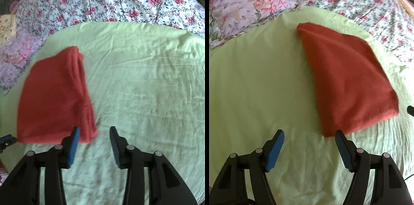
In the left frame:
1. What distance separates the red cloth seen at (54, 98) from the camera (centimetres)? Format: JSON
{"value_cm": 19.4}
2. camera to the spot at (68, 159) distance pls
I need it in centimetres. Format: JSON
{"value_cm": 6.5}
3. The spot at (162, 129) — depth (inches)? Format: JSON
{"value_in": 6.1}
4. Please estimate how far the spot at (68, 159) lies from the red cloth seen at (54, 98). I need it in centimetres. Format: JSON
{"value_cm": 16.1}
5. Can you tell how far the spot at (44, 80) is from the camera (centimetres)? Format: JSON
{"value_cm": 23.3}
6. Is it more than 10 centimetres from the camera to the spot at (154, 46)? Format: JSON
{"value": true}
